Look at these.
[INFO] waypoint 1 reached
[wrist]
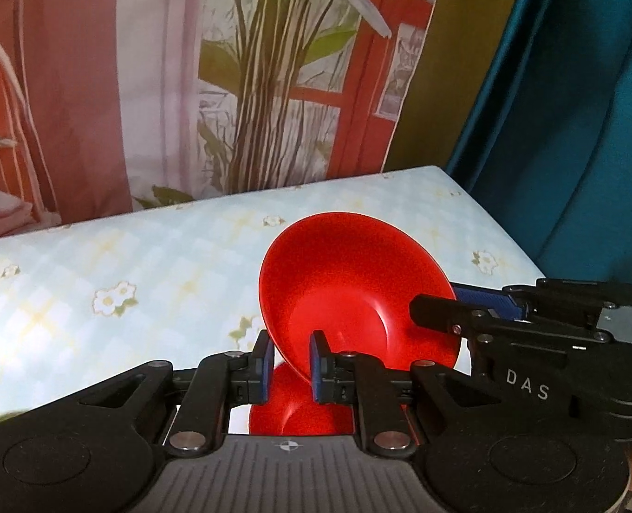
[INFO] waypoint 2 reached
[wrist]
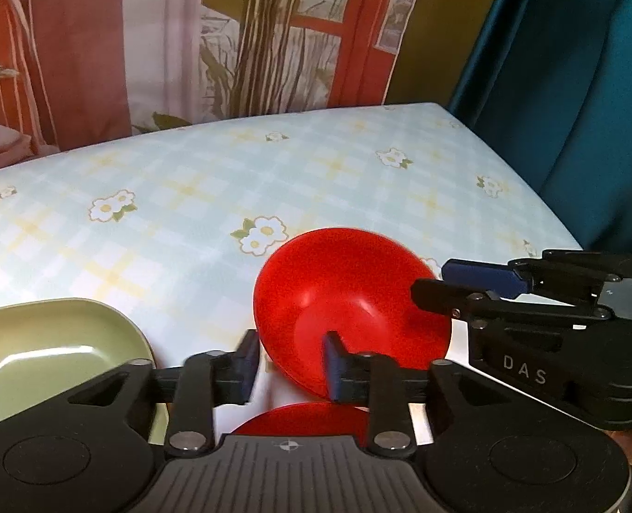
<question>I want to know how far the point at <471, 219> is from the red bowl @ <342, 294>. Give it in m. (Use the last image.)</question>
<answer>0.215 m</answer>
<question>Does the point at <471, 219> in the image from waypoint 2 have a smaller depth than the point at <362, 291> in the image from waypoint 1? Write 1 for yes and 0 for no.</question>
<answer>0</answer>
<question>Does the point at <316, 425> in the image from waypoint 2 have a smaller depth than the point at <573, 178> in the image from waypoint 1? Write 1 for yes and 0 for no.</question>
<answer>1</answer>
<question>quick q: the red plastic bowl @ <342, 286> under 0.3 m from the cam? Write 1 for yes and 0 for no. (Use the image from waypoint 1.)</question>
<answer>1</answer>
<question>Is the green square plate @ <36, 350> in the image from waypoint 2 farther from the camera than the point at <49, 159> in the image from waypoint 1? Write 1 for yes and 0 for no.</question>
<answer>0</answer>
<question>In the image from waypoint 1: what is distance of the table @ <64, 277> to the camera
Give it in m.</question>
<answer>0.281 m</answer>
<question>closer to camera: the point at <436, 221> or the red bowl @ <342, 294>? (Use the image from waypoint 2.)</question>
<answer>the red bowl @ <342, 294></answer>
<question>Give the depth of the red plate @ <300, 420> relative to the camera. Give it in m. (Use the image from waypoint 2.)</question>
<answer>0.150 m</answer>
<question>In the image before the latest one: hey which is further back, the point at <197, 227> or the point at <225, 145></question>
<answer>the point at <225, 145></answer>
